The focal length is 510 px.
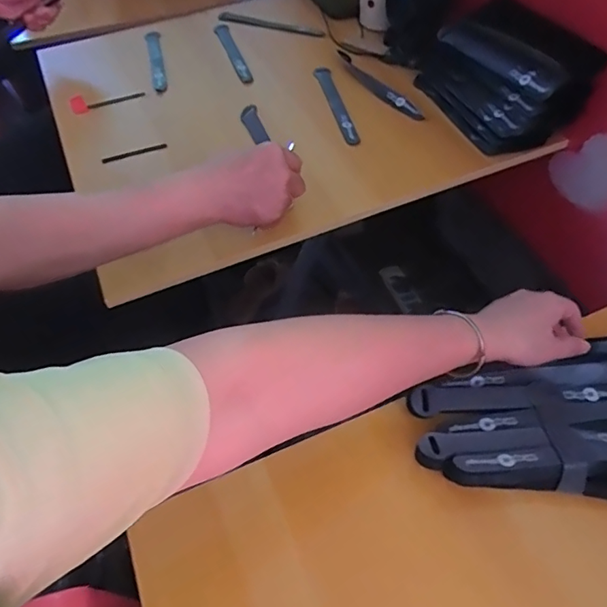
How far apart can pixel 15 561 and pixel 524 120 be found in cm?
66.0

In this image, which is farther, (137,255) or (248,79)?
(248,79)

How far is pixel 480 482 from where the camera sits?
399mm

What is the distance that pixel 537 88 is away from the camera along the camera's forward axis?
23.65 inches

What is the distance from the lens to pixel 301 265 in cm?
86.1

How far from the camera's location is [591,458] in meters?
0.403

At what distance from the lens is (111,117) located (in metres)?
0.779

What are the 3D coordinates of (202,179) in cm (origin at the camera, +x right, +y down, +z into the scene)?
(-9.7, -11.8, 48.5)

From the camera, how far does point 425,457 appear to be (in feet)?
1.337

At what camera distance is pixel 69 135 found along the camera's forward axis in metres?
0.757

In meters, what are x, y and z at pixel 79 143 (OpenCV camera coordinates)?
(-0.328, -0.235, 0.745)

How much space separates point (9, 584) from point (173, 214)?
1.122 ft

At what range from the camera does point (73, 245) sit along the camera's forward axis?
46.2cm

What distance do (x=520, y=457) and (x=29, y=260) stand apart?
1.471ft

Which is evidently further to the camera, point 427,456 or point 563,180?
point 563,180

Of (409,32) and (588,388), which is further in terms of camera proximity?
(409,32)

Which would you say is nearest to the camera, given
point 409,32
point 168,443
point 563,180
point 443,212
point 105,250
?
point 168,443

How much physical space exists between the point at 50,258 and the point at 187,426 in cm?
29.5

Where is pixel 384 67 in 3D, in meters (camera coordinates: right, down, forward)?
(0.132, -0.383, 0.824)

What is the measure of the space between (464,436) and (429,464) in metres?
0.041

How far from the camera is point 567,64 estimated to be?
596 mm

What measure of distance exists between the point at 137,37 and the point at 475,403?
0.972 metres

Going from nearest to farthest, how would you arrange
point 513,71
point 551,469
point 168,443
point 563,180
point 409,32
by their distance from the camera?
point 168,443 < point 551,469 < point 513,71 < point 563,180 < point 409,32
